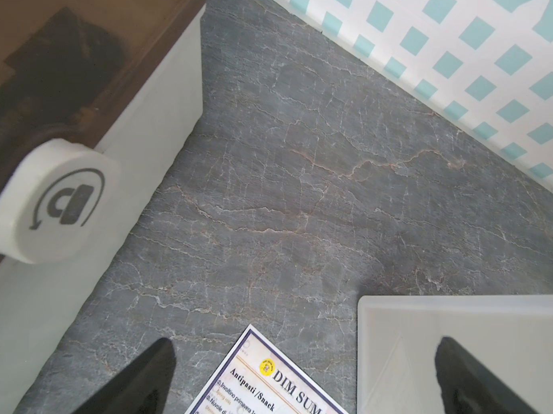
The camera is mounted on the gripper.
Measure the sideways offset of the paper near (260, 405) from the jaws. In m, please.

left by 0.036

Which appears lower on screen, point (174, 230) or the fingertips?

the fingertips

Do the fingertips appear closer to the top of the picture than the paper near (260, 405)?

yes

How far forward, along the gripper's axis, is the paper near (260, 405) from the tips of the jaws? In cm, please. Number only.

6.8

